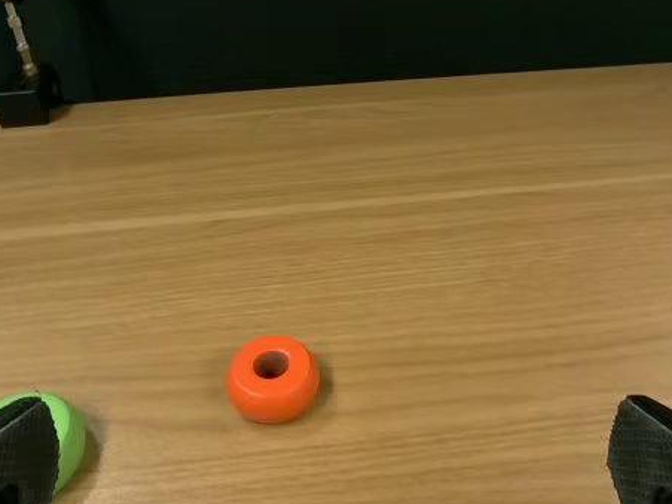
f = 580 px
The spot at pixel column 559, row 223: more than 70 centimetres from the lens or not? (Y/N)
N
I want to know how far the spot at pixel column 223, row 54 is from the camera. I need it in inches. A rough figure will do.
approximately 26 inches
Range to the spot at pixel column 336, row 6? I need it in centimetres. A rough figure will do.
approximately 63 centimetres
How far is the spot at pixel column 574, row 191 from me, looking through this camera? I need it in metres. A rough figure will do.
approximately 0.43 metres
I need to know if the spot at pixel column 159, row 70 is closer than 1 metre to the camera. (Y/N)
Y
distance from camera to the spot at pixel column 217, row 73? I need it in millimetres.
approximately 664 millimetres
